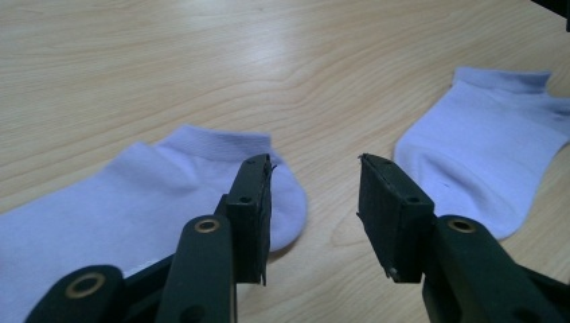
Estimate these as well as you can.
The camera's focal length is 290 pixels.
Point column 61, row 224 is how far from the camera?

14 cm from the camera.

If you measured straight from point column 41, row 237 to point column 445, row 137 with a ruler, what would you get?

24 cm

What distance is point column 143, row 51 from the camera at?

Close to 22 cm.

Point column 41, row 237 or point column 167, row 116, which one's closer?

It's point column 41, row 237.

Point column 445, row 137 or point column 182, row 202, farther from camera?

Point column 445, row 137 lies farther out.

